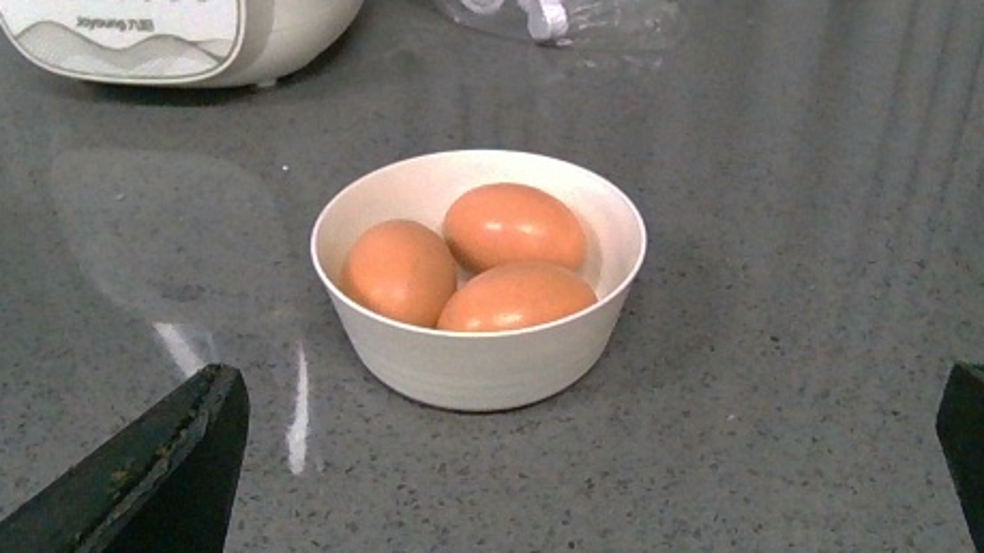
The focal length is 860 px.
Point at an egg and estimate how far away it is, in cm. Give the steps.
Pixel: (517, 294)
Opposite edges: (443, 310), (586, 281)
Apparent size = √((586 - 443)² + (310 - 281)²) = 146 px
Actual size ≈ 4.9 cm
Distance = focal length × actual size / apparent size = 860 × 4.9 / 146 = 28.9 cm
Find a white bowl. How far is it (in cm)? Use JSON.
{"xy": [522, 367], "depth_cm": 26.9}
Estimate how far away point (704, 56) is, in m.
0.574
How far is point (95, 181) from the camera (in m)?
0.426
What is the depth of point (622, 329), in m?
0.328
